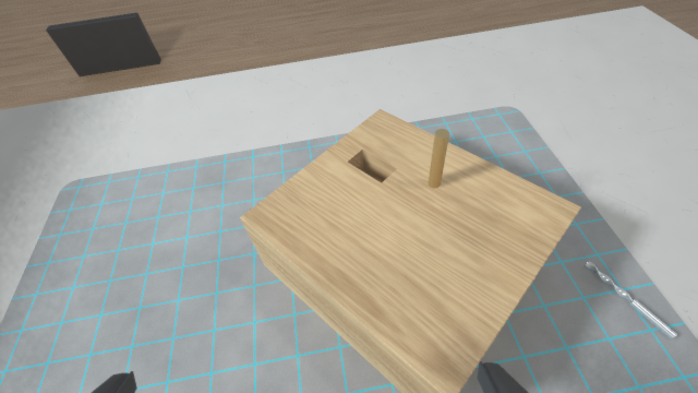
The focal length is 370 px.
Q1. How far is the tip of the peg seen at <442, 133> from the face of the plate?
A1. 5 cm

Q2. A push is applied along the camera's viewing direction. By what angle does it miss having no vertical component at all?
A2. 50 degrees

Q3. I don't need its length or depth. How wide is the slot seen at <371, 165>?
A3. 2 cm

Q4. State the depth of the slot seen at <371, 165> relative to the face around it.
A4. 2 cm

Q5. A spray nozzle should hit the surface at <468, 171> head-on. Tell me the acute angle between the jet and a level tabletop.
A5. 90 degrees

